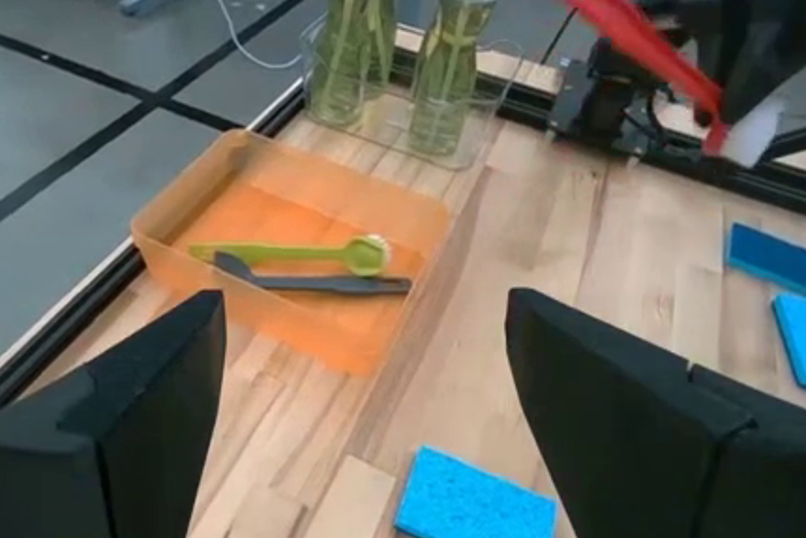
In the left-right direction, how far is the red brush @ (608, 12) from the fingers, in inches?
Right: 5.6 in
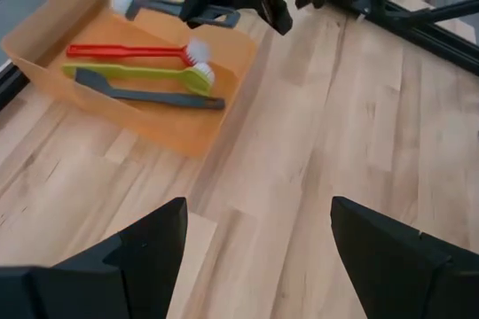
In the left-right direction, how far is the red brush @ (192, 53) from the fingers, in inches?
Left: 2.8 in
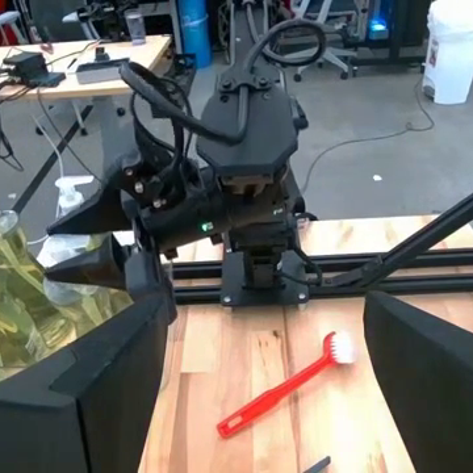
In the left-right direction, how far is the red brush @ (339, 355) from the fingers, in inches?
Right: 4.8 in
